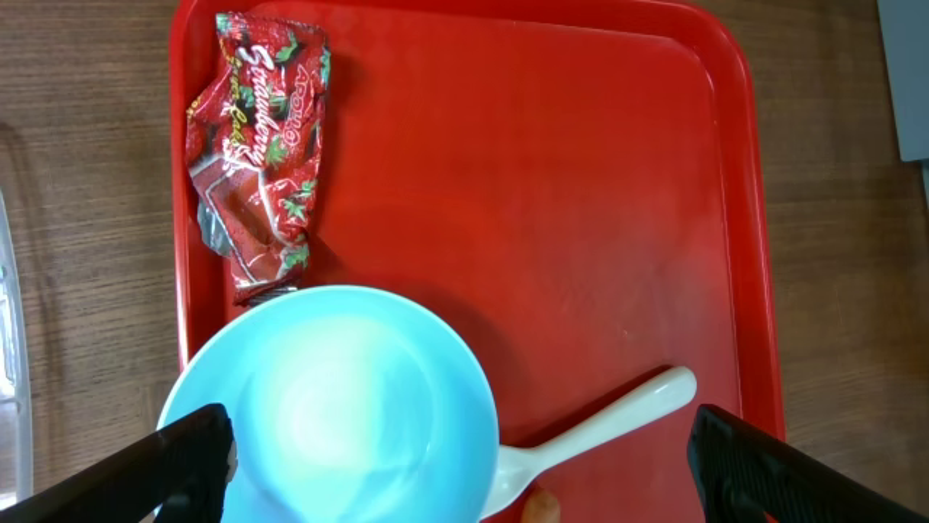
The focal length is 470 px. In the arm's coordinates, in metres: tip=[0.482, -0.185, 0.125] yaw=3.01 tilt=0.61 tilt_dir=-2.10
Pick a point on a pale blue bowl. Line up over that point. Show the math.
Pale blue bowl: pixel (343, 375)
Going straight down, the gripper lands at: (390, 361)
Gap right in the picture ~ -0.020 m
Gap up in the picture ~ -0.006 m
Picture right, in the arm's axes = (cos(yaw), sin(yaw)) = (cos(3.01), sin(3.01)) = (-0.991, 0.131)
Picture up, in the arm's axes = (-sin(yaw), cos(yaw)) = (-0.131, -0.991)
Move = gap right * picture right + gap up * picture up = -0.020 * (-0.991, 0.131) + (-0.006) * (-0.131, -0.991) = (0.021, 0.003) m
New position = tip + move = (0.482, -0.185) + (0.021, 0.003) = (0.503, -0.182) m
Distance to move = sqrt(0.021**2 + 0.003**2) = 0.021 m
Lined up already (within 0.02 m)? 0.021 >= 0.02, so no
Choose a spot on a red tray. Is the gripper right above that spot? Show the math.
Red tray: pixel (540, 175)
Going straight down, the gripper lands at: (390, 361)
Gap right in the picture ~ 0.077 m
Gap up in the picture ~ 0.095 m
Picture right, in the arm's axes = (cos(yaw), sin(yaw)) = (cos(3.01), sin(3.01)) = (-0.991, 0.131)
Picture up, in the arm's axes = (-sin(yaw), cos(yaw)) = (-0.131, -0.991)
Move = gap right * picture right + gap up * picture up = 0.077 * (-0.991, 0.131) + 0.095 * (-0.131, -0.991) = (-0.089, -0.084) m
New position = tip + move = (0.482, -0.185) + (-0.089, -0.084) = (0.393, -0.269) m
Distance to move = sqrt((-0.089)**2 + (-0.084)**2) = 0.122 m
Lined up (within 0.02 m)? 0.122 >= 0.02, so no
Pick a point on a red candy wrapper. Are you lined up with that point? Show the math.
Red candy wrapper: pixel (256, 111)
Going straight down, the gripper lands at: (390, 361)
Gap right in the picture ~ -0.061 m
Gap up in the picture ~ 0.107 m
Picture right, in the arm's axes = (cos(yaw), sin(yaw)) = (cos(3.01), sin(3.01)) = (-0.991, 0.131)
Picture up, in the arm's axes = (-sin(yaw), cos(yaw)) = (-0.131, -0.991)
Move = gap right * picture right + gap up * picture up = -0.061 * (-0.991, 0.131) + 0.107 * (-0.131, -0.991) = (0.046, -0.114) m
New position = tip + move = (0.482, -0.185) + (0.046, -0.114) = (0.528, -0.299) m
Distance to move = sqrt(0.046**2 + (-0.114)**2) = 0.123 m
Lined up (within 0.02 m)? 0.123 >= 0.02, so no
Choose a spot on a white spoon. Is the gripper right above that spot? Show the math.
White spoon: pixel (662, 394)
Going straight down, the gripper lands at: (390, 361)
Gap right in the picture ~ 0.143 m
Gap up in the picture ~ -0.019 m
Picture right, in the arm's axes = (cos(yaw), sin(yaw)) = (cos(3.01), sin(3.01)) = (-0.991, 0.131)
Picture up, in the arm's axes = (-sin(yaw), cos(yaw)) = (-0.131, -0.991)
Move = gap right * picture right + gap up * picture up = 0.143 * (-0.991, 0.131) + (-0.019) * (-0.131, -0.991) = (-0.139, 0.038) m
New position = tip + move = (0.482, -0.185) + (-0.139, 0.038) = (0.343, -0.147) m
Distance to move = sqrt((-0.139)**2 + 0.038**2) = 0.144 m
Lined up (within 0.02 m)? 0.144 >= 0.02, so no
